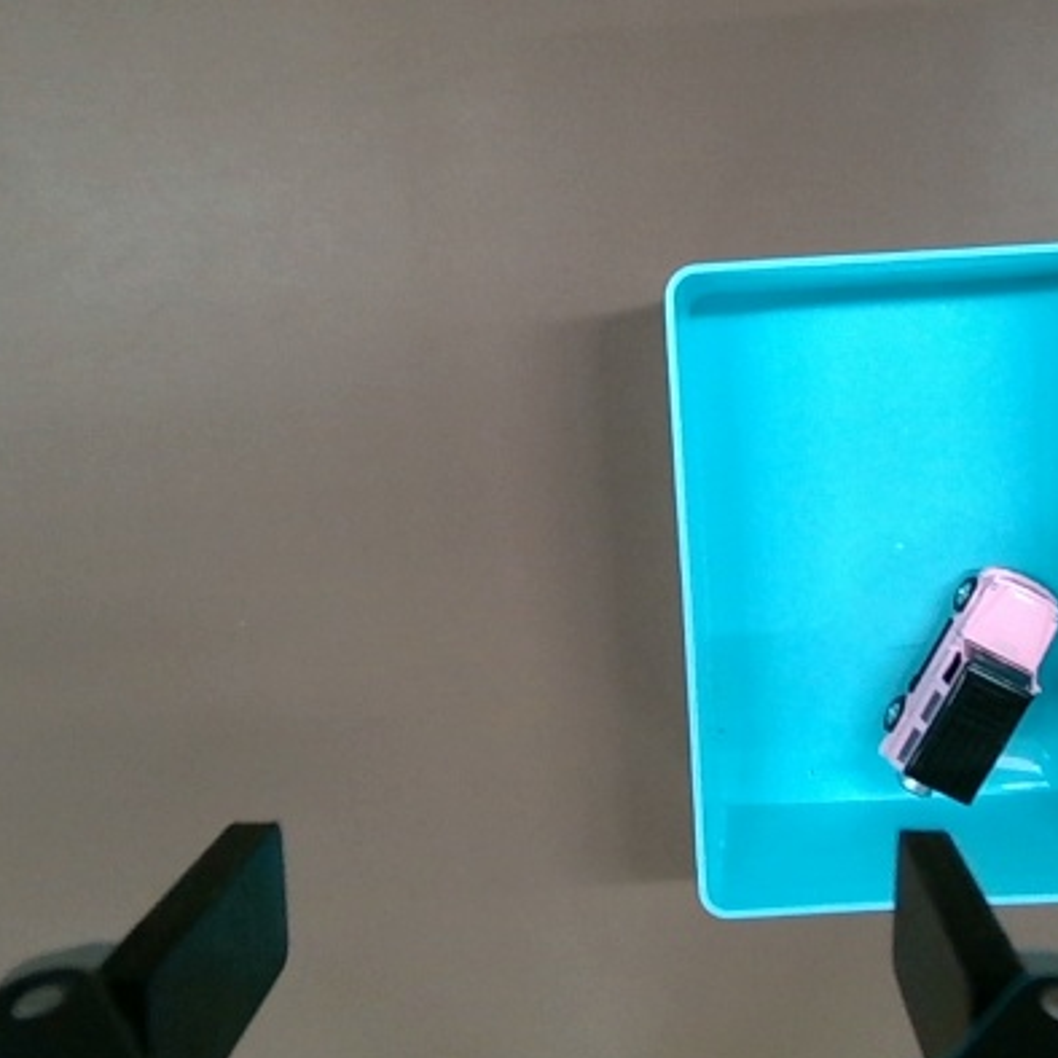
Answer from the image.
<question>Is the pink jeep toy too wide for a 100 mm grip?
A. Yes B. No</question>
<answer>B</answer>
<question>How do I get the turquoise bin @ [898, 422] to the location of the pink jeep toy @ [951, 723]? Answer in camera directions: left/right, up/down, forward/back.
A. 20 mm to the right, 157 mm down, 37 mm back B. 20 mm to the right, 157 mm up, 37 mm back</question>
<answer>A</answer>
